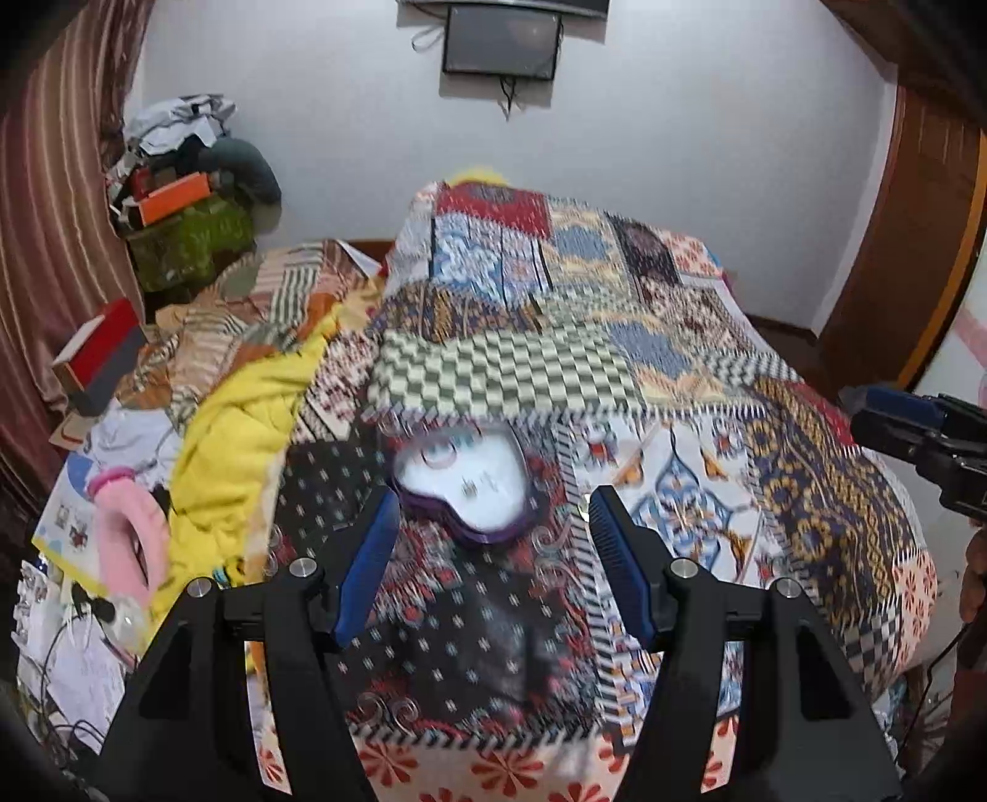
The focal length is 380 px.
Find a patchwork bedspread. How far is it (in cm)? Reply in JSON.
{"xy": [617, 345], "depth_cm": 41.8}
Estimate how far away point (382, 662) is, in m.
0.195
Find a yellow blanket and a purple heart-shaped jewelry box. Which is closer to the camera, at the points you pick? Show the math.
Yellow blanket: pixel (246, 420), depth ≈ 35.0 cm
Purple heart-shaped jewelry box: pixel (468, 487), depth ≈ 26.2 cm
Comparison: 26.2 < 35.0
Closer: purple heart-shaped jewelry box
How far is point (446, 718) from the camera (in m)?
0.160
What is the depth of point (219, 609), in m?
0.054
